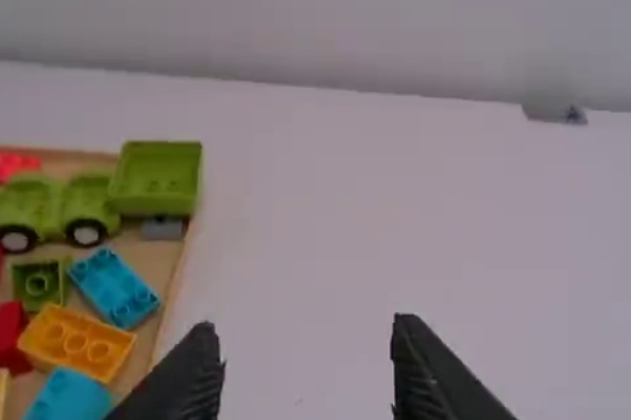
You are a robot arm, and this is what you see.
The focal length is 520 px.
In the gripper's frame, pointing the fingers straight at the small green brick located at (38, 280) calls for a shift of 6.9 inches left and 5.8 inches down.
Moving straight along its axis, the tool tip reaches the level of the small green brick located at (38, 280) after 7.7 inches.
